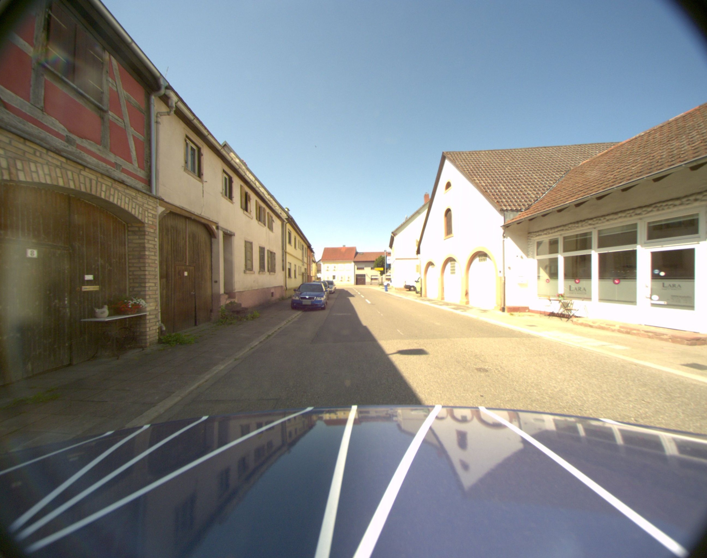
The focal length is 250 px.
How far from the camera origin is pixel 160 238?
6347mm

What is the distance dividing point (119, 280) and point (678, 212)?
1296 centimetres

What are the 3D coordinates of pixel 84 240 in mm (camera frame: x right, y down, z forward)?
(-4813, -735, 4413)

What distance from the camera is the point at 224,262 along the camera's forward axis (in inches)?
399

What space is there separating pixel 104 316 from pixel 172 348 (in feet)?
4.84

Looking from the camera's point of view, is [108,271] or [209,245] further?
[209,245]

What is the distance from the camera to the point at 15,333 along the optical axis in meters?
3.49

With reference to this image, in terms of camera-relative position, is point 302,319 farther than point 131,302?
Yes

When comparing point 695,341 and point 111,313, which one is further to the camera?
point 695,341

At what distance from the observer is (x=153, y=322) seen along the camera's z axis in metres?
5.59

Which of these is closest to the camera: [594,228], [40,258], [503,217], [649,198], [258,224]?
[40,258]

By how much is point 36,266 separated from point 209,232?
4980 mm

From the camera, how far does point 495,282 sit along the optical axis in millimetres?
12142

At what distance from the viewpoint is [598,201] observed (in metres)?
6.88

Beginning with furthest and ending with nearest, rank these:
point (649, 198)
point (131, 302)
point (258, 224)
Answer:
point (258, 224) > point (649, 198) > point (131, 302)

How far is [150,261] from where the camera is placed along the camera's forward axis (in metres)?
5.46

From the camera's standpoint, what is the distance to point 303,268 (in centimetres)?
3105

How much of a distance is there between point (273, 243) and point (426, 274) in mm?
12558

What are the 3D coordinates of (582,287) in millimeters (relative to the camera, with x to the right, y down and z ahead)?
(7877, 185, 8587)

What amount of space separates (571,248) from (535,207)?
2.26m

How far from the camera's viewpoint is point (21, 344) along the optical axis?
3.54 m

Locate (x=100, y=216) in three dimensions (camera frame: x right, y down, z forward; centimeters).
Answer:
(-475, -122, 464)

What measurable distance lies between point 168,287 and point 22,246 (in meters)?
3.20
